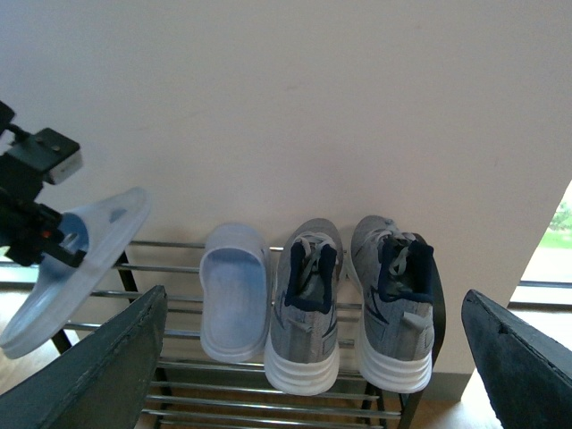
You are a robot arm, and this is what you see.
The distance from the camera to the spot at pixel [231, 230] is 55.6cm.
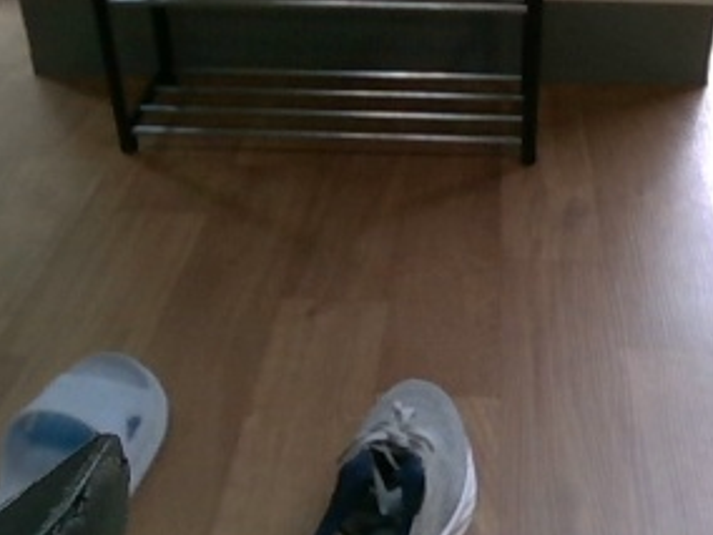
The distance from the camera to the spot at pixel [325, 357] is 89.3cm.
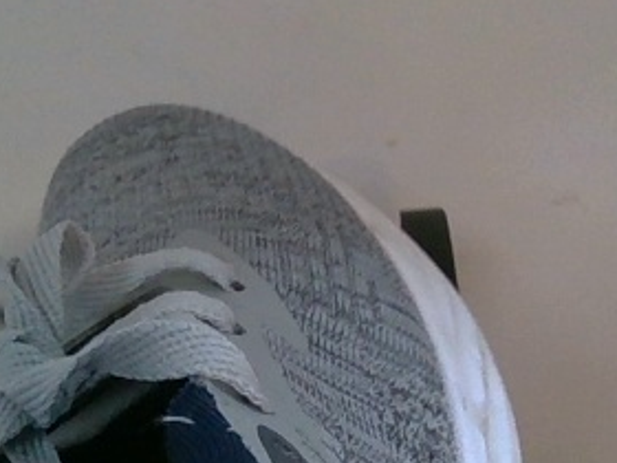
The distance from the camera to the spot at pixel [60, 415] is 10.5cm.
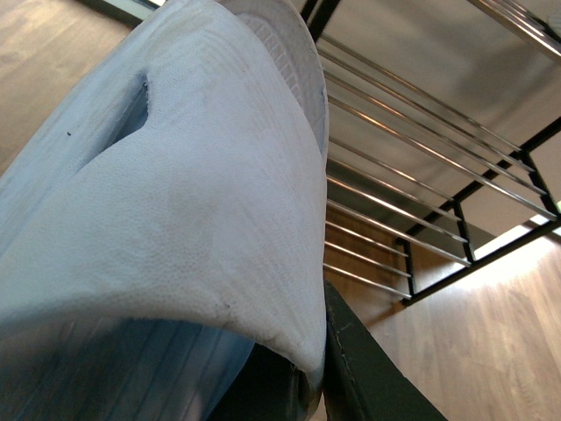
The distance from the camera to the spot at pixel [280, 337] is 6.4cm.
